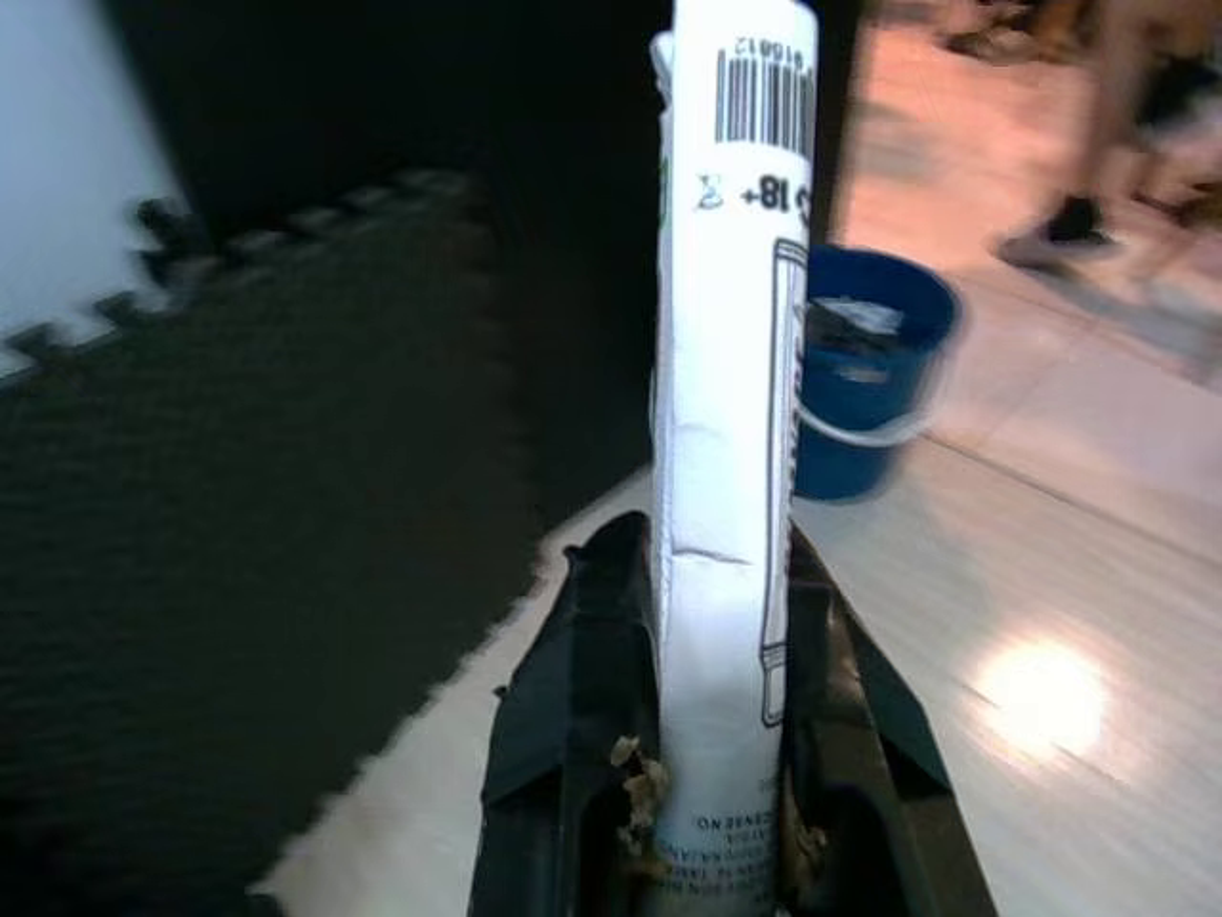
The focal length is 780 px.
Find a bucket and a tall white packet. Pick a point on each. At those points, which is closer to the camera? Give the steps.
Bucket: pixel (867, 402), depth ≈ 97.0 cm
Tall white packet: pixel (736, 62), depth ≈ 6.6 cm
Comparison: 6.6 < 97.0
Answer: tall white packet
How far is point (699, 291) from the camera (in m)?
0.066
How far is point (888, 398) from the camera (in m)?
0.974
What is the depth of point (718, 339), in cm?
6.6
